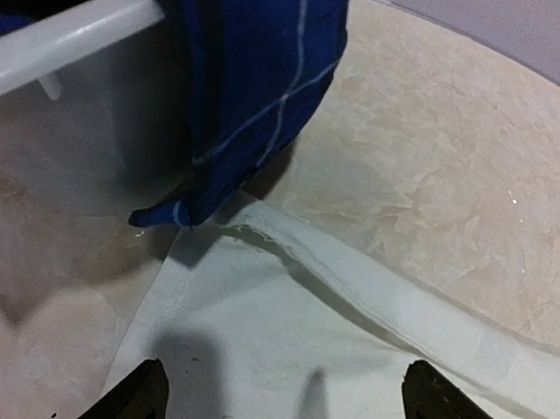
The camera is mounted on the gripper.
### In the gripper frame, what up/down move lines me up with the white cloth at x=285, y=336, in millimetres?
52 mm down

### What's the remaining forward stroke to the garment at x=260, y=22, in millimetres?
About 25 mm

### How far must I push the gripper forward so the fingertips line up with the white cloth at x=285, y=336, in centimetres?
About 6.9 cm

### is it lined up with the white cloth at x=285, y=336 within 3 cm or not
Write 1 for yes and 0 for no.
0

